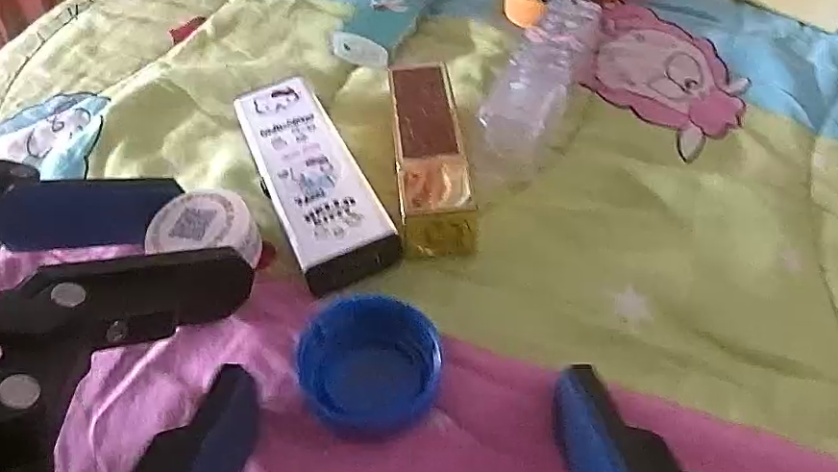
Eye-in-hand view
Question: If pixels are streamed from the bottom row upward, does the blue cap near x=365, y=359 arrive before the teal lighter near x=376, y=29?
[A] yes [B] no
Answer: [A]

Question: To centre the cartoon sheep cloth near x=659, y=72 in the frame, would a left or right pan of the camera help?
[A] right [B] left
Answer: [A]

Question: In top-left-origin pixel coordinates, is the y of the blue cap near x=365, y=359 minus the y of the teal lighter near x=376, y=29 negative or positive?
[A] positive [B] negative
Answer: [A]

